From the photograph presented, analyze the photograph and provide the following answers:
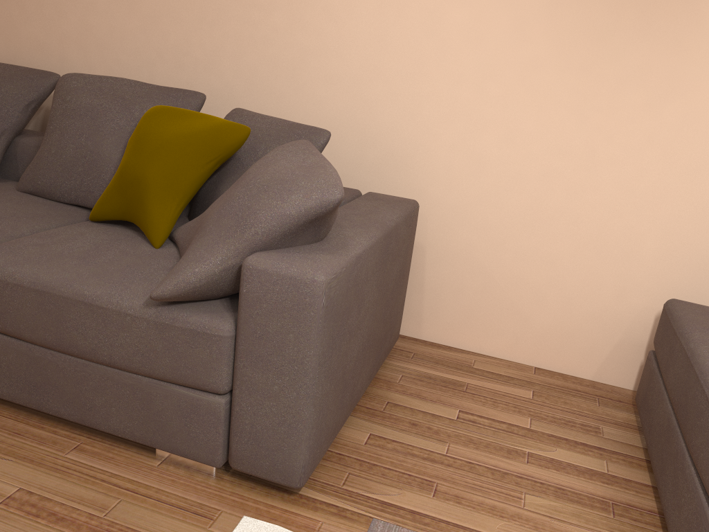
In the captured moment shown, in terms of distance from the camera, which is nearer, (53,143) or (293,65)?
(53,143)

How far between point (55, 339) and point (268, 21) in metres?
1.82

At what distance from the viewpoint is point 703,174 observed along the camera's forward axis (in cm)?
258

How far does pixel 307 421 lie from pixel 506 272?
151 centimetres

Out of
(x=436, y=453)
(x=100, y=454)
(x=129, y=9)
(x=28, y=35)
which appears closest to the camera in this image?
(x=100, y=454)

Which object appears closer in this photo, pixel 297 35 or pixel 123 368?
pixel 123 368

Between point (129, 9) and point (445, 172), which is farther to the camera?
point (129, 9)

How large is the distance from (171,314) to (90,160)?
3.78 ft

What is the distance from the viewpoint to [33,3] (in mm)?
3345

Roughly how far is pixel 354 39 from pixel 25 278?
178 centimetres

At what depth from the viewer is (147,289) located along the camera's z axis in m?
1.92

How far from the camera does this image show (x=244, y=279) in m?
1.71

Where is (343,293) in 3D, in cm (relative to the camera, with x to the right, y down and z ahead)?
(-3, 8, 182)

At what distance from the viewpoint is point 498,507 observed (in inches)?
78.2

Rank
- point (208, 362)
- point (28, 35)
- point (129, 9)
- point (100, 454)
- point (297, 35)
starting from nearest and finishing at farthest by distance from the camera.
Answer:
point (208, 362) → point (100, 454) → point (297, 35) → point (129, 9) → point (28, 35)

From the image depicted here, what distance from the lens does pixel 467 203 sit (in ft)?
9.56

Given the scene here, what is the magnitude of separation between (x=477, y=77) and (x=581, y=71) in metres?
0.44

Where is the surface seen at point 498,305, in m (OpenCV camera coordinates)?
(0.70, 0.19, 3.00)

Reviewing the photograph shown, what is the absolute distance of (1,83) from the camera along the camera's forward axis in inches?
119

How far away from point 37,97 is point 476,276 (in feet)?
7.66

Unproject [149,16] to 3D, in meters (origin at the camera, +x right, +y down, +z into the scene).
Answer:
(-1.06, -1.28, 3.16)

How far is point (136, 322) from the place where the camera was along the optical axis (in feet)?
6.06

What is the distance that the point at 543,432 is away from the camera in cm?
245
